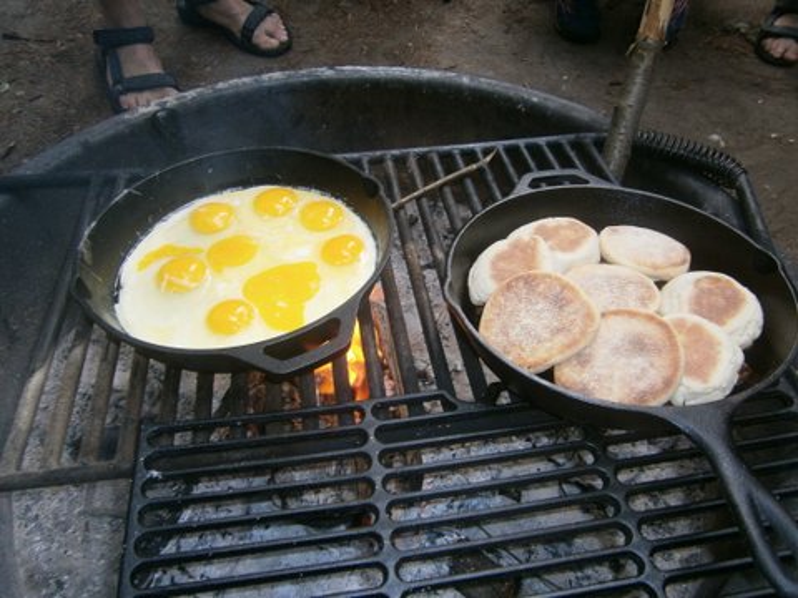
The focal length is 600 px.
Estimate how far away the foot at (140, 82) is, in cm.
105.0
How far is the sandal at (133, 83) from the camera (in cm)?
105.0
